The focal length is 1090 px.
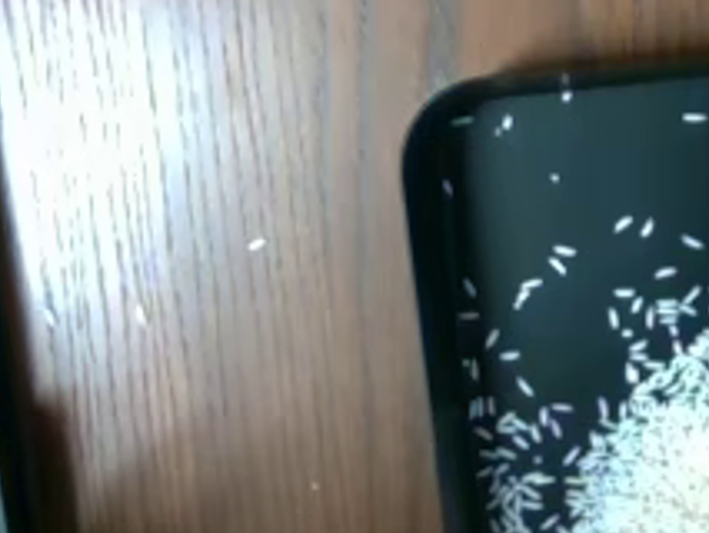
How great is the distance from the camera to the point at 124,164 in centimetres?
35.9

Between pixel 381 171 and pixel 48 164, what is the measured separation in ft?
0.36

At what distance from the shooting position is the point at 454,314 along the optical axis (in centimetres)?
35.3

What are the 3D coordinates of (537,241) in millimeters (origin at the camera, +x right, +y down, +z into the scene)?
(59, -8, 346)

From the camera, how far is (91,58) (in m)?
0.35

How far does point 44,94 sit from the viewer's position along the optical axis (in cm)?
35.6

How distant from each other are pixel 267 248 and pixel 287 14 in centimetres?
7.6

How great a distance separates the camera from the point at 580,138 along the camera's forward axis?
13.26 inches

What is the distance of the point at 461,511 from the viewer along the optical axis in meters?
0.36

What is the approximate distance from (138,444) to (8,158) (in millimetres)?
106

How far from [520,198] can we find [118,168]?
132mm

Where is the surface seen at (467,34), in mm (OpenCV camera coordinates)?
(36, -74, 337)

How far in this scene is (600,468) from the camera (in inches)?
14.22

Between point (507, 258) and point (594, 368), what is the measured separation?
4.6 cm

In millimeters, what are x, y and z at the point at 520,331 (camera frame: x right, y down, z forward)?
(55, 21, 353)

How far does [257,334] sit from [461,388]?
0.228ft

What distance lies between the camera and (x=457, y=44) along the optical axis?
1.110ft

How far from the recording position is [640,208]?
0.34 m
